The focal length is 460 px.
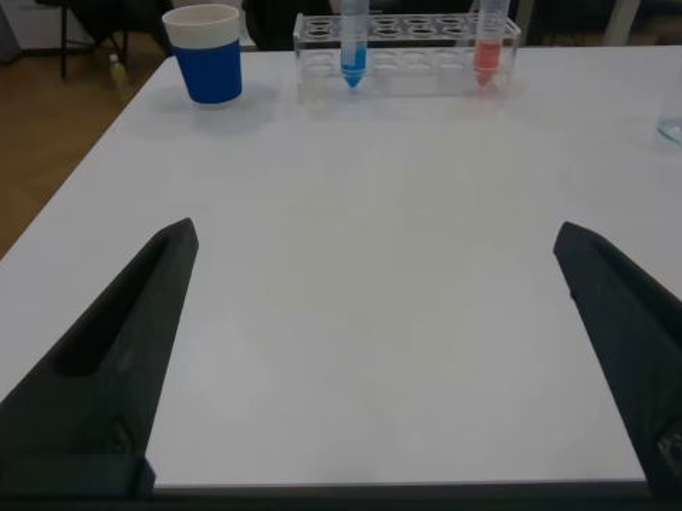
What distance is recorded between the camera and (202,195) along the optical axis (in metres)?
0.384

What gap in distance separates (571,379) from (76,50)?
129.57 inches

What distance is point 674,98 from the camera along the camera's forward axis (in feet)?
1.395

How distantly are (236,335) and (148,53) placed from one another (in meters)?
3.006

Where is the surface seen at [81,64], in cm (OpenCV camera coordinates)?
(-149.6, -110.4, 261.9)

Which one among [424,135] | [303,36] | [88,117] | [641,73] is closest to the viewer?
[424,135]

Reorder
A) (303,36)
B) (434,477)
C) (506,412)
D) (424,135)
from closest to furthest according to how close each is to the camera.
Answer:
(434,477) → (506,412) → (424,135) → (303,36)

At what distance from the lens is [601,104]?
500 mm

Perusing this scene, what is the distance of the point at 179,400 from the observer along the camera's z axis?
245 mm

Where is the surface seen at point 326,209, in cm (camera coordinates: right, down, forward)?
(-1.2, -3.7, 36.7)

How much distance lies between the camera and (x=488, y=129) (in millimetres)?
460

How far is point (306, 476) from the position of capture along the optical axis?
21.5cm

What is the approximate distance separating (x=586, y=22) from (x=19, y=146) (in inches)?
127.70

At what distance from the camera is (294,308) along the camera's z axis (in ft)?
0.957

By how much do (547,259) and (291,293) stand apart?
0.180 m

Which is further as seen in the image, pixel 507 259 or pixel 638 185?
pixel 638 185

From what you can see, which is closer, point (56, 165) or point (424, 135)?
point (424, 135)

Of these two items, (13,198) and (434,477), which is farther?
(13,198)

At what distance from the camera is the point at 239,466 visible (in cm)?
21.9

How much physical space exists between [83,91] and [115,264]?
2485 millimetres

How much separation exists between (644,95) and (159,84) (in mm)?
567

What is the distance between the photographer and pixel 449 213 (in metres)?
0.362

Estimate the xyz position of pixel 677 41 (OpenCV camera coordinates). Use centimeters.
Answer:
(201.6, -128.4, 272.0)
